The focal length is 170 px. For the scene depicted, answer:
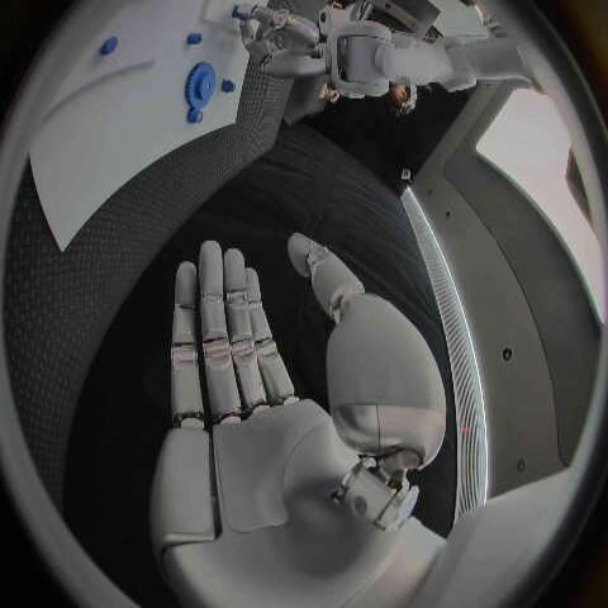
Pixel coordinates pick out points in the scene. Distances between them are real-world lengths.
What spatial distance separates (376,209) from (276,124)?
60.29 inches

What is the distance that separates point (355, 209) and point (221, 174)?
4.452 ft

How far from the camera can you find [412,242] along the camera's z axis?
180.1cm

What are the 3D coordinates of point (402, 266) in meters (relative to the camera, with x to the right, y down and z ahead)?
(0.944, -0.273, 1.385)

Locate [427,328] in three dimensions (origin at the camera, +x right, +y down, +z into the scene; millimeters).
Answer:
(1056, 164, 1165)

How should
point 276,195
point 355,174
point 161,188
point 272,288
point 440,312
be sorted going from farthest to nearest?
point 355,174
point 440,312
point 276,195
point 272,288
point 161,188

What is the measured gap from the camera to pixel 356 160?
229.9 centimetres

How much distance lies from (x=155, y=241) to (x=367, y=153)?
3.019m

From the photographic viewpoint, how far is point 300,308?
2.551 ft

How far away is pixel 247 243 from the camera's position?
811mm

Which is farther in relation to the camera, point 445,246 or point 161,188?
point 445,246

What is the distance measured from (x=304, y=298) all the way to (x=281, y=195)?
65.8cm

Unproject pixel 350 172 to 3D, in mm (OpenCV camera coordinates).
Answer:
(646, -1326, 1863)

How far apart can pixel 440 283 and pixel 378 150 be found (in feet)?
6.223

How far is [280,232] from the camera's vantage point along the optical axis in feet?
3.052

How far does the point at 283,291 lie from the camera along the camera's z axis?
778mm

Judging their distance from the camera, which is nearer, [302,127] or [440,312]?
[440,312]

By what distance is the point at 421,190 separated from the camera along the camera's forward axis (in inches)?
78.52

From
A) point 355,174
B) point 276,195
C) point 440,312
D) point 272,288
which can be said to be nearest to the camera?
point 272,288

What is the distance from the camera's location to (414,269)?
1503 millimetres

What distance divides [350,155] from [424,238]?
1.571 meters

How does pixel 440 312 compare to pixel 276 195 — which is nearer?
pixel 276 195

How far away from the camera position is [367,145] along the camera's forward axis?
82.97 inches
